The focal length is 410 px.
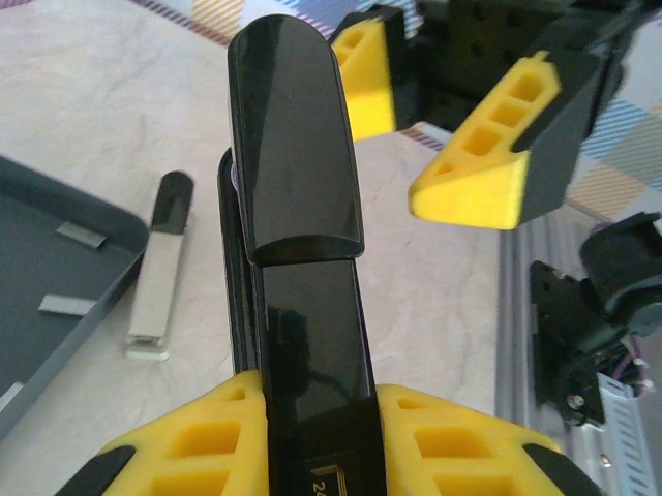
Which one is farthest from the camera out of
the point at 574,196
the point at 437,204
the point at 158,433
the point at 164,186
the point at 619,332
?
the point at 574,196

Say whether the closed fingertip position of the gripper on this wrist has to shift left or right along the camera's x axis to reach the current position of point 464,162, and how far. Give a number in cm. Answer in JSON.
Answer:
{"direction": "right", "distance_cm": 4.5}

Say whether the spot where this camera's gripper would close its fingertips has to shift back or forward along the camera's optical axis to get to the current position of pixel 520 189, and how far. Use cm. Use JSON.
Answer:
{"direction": "forward", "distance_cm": 3.9}

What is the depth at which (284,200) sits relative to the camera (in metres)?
0.085

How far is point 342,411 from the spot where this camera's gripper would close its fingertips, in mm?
13

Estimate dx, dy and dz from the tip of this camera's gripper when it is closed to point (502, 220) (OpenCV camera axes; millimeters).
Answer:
(61, -45, 48)

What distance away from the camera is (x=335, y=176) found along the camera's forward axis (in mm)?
88

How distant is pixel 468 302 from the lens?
1.450ft

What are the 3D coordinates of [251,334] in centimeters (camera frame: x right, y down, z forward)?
(-1.8, 2.1, 10.2)

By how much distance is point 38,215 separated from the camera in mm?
339

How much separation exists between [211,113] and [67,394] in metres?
0.367

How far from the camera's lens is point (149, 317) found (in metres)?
0.281

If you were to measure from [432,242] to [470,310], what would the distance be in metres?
0.095

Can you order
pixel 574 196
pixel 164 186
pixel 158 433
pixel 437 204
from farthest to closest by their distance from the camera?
pixel 574 196
pixel 164 186
pixel 437 204
pixel 158 433

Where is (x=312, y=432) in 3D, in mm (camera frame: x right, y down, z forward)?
(-2, 36, 79)

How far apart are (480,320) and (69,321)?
37.7cm

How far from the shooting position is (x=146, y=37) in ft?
1.907

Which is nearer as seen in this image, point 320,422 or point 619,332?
point 320,422

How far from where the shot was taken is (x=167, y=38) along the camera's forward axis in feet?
1.960

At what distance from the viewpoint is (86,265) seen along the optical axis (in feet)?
1.065

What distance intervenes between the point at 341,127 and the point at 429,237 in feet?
1.380

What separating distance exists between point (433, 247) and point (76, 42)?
524mm

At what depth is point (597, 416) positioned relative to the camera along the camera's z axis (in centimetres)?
38.4

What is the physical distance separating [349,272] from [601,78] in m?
0.124

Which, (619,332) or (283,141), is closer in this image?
(283,141)

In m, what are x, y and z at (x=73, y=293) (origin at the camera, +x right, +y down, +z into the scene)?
(-0.191, 0.034, 0.306)
